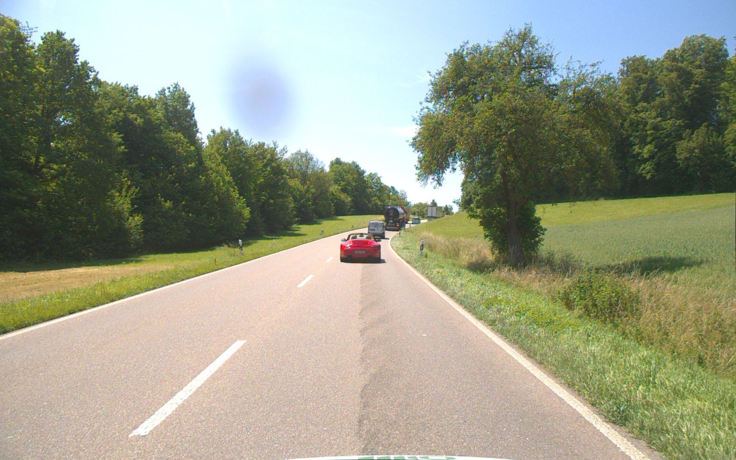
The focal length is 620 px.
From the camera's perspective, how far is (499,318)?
32.4ft

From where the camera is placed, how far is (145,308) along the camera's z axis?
12096mm

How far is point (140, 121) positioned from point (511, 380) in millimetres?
70804

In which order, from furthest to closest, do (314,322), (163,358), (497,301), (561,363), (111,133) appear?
(111,133)
(497,301)
(314,322)
(163,358)
(561,363)

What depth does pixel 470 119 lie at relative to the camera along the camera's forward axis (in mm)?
25982

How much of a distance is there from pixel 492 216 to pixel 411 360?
22496 mm

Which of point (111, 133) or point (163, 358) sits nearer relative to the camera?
point (163, 358)

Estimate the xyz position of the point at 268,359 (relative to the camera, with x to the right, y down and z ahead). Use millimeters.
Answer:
(-1247, 1504, 7334)

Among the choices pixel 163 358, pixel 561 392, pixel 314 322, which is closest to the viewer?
pixel 561 392

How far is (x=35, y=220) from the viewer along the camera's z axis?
49.1 m

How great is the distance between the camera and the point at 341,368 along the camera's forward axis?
268 inches

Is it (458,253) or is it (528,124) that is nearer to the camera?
(528,124)

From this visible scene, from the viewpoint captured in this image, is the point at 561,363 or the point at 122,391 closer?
the point at 122,391

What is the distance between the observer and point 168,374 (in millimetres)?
6580

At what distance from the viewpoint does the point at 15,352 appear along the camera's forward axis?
784 cm

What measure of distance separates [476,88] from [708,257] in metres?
12.2

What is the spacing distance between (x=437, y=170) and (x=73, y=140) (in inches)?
1587

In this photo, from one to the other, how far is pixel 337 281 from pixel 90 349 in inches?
395

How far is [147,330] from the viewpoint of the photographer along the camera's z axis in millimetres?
9449

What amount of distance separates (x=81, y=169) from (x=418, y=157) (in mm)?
32532

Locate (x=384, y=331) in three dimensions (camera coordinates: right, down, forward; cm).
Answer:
(16, 150, 928)

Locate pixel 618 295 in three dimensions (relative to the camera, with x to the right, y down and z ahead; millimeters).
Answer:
(5410, 1461, 13678)

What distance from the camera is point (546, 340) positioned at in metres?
7.85
